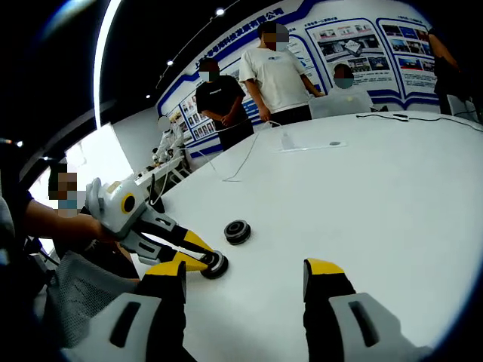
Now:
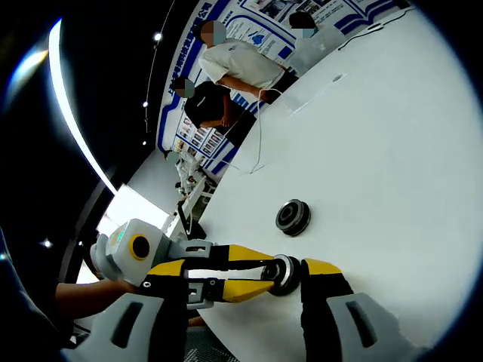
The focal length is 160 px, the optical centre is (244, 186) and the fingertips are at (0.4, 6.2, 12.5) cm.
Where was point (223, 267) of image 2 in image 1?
[176, 242]
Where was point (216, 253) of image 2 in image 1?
[176, 231]
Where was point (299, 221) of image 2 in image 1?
[239, 236]
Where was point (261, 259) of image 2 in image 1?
[205, 248]
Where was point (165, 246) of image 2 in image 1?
[142, 209]
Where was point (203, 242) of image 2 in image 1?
[169, 219]
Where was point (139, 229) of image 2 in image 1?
[133, 190]
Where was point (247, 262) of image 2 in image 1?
[195, 246]
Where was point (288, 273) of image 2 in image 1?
[218, 265]
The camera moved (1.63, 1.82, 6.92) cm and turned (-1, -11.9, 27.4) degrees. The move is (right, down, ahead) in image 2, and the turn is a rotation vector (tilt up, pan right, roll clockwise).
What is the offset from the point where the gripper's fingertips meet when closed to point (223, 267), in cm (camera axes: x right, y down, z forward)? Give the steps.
Match in image 1: (176, 242)
Lens distortion: too large to triangulate
Estimated depth ≈ 15.5 cm
Right of the camera ≈ -2.2 cm
Down from the camera ≈ 8.6 cm
Offset = (right, down, depth) − fingertips = (-2.2, 8.6, 15.5) − (0.4, 6.2, 12.5) = (-2.6, 2.4, 3.0) cm
Between the fingers? no
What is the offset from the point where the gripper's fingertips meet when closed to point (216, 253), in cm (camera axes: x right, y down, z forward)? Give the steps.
Match in image 1: (176, 231)
Lens distortion: too large to triangulate
Estimated depth ≈ 15.9 cm
Right of the camera ≈ -3.0 cm
Down from the camera ≈ 7.2 cm
Offset = (right, down, depth) − fingertips = (-3.0, 7.2, 15.9) − (0.4, 6.2, 12.5) = (-3.4, 1.0, 3.4) cm
Between the fingers? no
